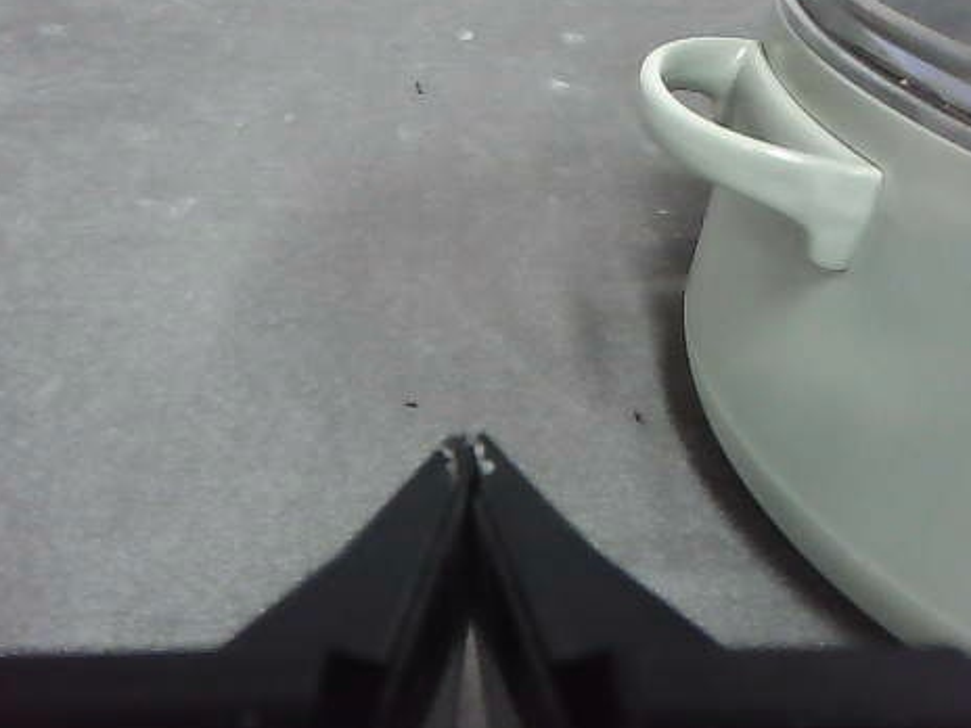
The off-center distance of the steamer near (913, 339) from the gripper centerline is 9 cm to the right.
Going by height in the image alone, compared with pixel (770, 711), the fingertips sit higher.
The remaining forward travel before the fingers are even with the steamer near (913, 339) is 6 cm.
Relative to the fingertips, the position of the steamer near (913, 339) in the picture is higher.
